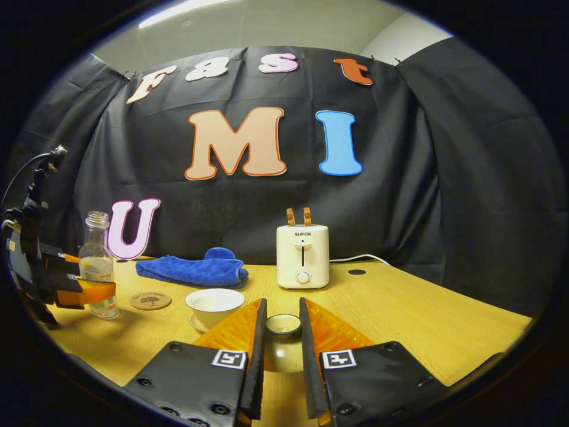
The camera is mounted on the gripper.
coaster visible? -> Yes
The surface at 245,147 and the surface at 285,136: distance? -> 15.9 cm
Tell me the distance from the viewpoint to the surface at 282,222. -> 69.7 cm
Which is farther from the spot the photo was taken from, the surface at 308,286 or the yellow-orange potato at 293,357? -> No yellow-orange potato visible
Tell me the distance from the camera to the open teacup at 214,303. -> 24.5 cm
